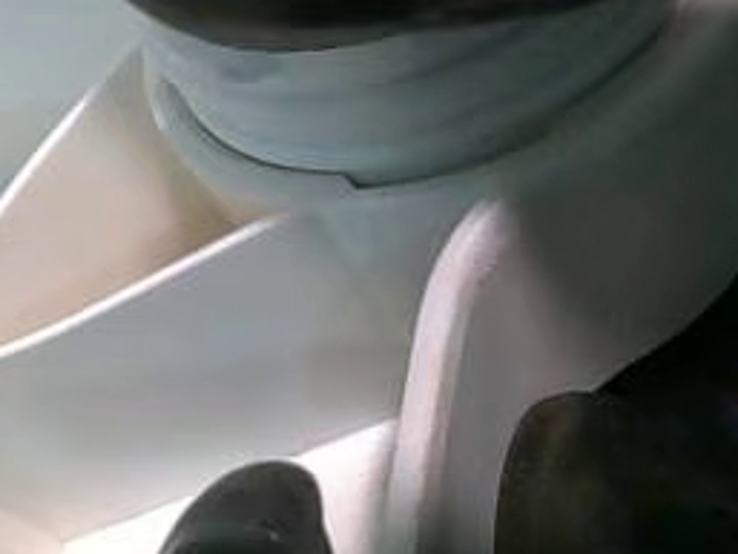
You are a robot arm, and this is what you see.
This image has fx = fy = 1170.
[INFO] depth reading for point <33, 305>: 127 millimetres
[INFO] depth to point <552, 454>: 85 millimetres
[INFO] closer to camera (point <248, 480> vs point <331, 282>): point <248, 480>
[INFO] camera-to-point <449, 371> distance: 87 millimetres
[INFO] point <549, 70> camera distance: 90 millimetres
